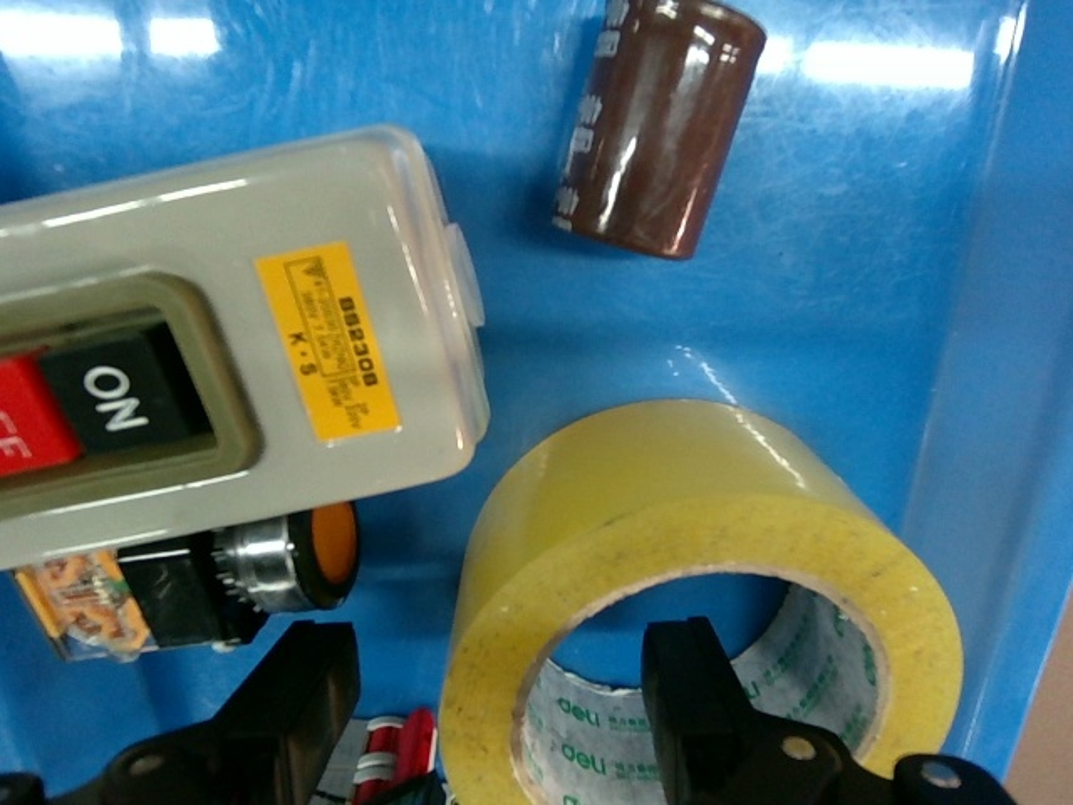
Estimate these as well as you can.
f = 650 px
**Question:** With a horizontal ruler's zero at the left edge of the photo, which has the smaller reading, the tape or the black push button at (121, 384)?
**Answer:** the black push button

**Question:** If you rotated this photo by 180 degrees, would the black push button at (121, 384) be the lower of the two, compared with the brown capacitor?
**Answer:** no

**Question:** Which half of a mirrored copy of this photo contains the black push button at (121, 384), left or right?
**Answer:** right

